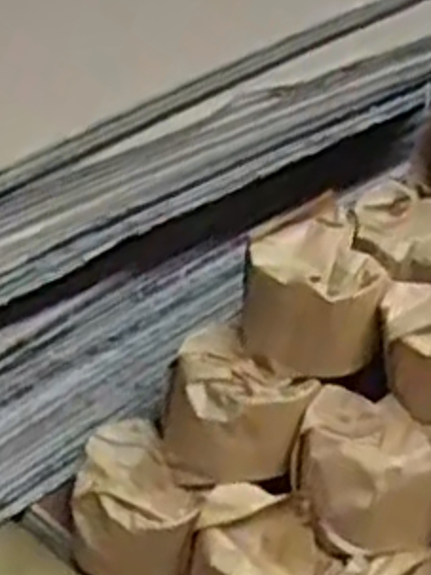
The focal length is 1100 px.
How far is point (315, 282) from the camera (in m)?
0.604
